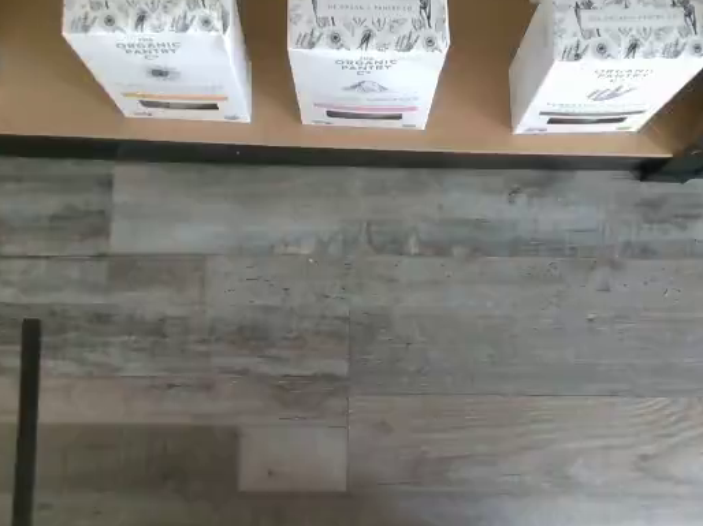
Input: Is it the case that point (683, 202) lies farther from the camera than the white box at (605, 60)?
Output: yes
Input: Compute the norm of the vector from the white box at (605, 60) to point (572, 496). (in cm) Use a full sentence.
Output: The straight-line distance between the white box at (605, 60) and point (572, 496) is 42.7 centimeters.
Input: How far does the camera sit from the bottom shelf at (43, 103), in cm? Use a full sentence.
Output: The bottom shelf at (43, 103) has a depth from the camera of 80.8 centimeters.
